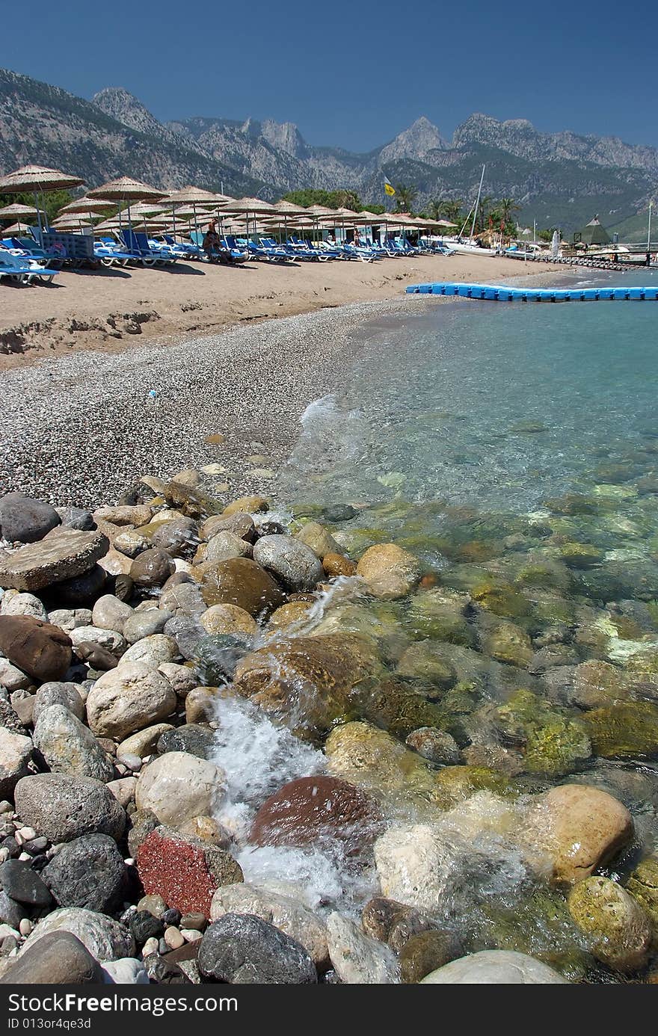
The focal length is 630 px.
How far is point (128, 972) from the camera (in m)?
2.566
